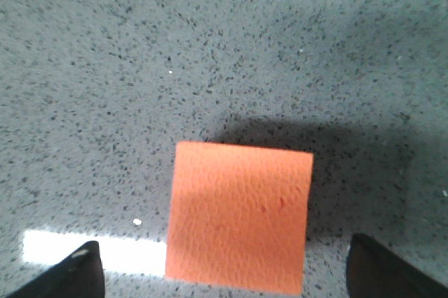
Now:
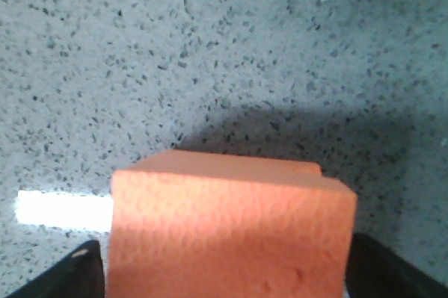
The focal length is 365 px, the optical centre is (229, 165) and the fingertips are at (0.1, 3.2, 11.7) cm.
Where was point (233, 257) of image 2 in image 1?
[243, 191]
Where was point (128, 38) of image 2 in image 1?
[173, 74]
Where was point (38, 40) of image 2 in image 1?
[113, 75]
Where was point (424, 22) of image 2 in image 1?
[367, 65]
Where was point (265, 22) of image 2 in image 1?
[264, 65]
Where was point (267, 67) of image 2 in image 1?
[265, 93]
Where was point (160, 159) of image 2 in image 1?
[199, 142]
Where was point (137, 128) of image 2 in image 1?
[177, 134]
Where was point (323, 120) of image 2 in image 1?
[303, 128]
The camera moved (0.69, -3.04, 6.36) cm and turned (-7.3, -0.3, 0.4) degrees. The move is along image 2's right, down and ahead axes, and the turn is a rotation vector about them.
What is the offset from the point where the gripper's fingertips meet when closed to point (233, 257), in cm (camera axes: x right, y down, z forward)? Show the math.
Match in image 1: (243, 191)
Lens distortion: small
Without the rotation = (243, 191) rotated by (7.3, 0.3, -0.4) degrees = (245, 144)
Parallax in y = 144 - 257 = -113 px
Pixels from centre = 144 - 165 = -21 px
Depth = (focal length × move down - pixels from centre × move ahead) / parallax = (365 × (-3.04) - (-21) × 6.36) / (-113) = (-1109.6 - (-133.56)) / (-113) = -976.04 / (-113) = 8.6 cm
Right of the camera = (x - centre x) × depth / focal length = (233 - 229) × 8.6 / 365 = 0.1 cm
Down from the camera = (y - centre y) × depth / focal length = (257 - 165) × 8.6 / 365 = 2.2 cm
Offset = (right, down, depth) - fingertips = (0.1, 2.2, 8.6) - (0.1, 3.2, 11.7) = (0.0, -1.0, -3.1) cm
Between the fingers? no
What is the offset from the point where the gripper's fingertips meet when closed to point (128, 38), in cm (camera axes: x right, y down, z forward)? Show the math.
Match in image 1: (173, 74)
Lens distortion: small
Without the rotation = (173, 74) rotated by (7.3, 0.3, -0.4) degrees = (172, 23)
Parallax in x = 172 - 128 = 44 px
Pixels from centre = 172 - 229 = -57 px
Depth = (focal length × move right - pixels from centre × move ahead) / parallax = (365 × 0.69 - (-57) × 6.36) / 44 = (251.85 - (-362.52)) / 44 = 614.37 / 44 = 14.0 cm
Right of the camera = (x - centre x) × depth / focal length = (128 - 229) × 14.0 / 365 = -3.9 cm
Down from the camera = (y - centre y) × depth / focal length = (38 - 165) × 14.0 / 365 = -4.9 cm
Offset = (right, down, depth) - fingertips = (-3.9, -4.9, 14.0) - (0.1, 3.2, 11.7) = (-4.0, -8.1, 2.3) cm
Between the fingers? no
